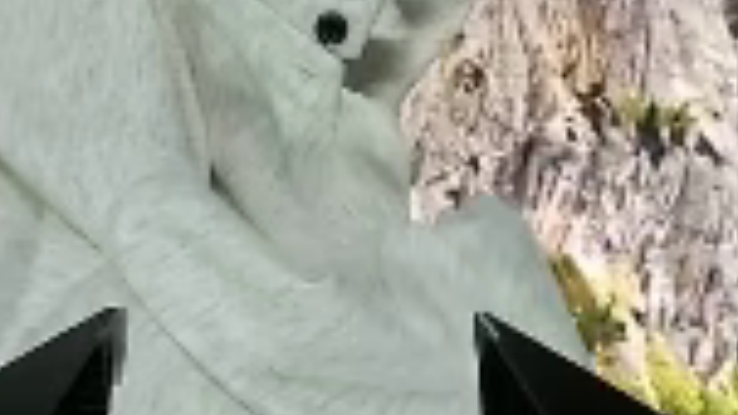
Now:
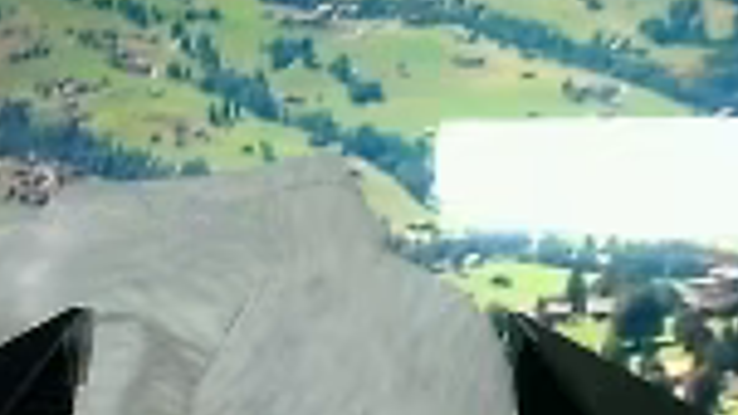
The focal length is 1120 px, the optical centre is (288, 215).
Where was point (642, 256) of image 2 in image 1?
out of view
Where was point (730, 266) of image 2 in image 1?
out of view
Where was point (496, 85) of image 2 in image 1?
out of view
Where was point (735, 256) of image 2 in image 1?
out of view
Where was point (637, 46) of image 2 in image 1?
out of view
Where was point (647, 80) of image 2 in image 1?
out of view
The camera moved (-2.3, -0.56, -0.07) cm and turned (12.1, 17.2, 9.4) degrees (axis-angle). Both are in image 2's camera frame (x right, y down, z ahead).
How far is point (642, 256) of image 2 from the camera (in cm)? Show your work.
Match in image 1: out of view, so can't triangulate
Depth by eye ~ 45.6 cm
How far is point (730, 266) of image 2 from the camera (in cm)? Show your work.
Match in image 1: out of view, so can't triangulate
Depth by eye ~ 44.8 cm
